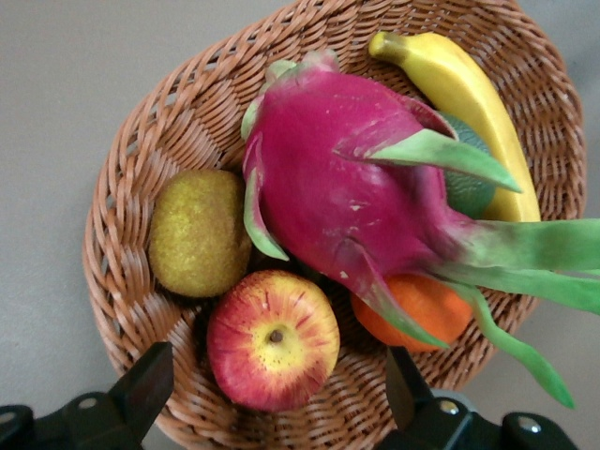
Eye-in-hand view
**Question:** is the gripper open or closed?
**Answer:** open

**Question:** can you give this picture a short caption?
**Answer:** assorted fruit in a woven basket

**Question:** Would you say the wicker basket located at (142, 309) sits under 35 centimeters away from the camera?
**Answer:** Yes

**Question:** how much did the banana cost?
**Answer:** i can't tell the banana's price from a photo.

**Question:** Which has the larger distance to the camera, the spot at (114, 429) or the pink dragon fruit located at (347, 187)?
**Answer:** The pink dragon fruit located at (347, 187)

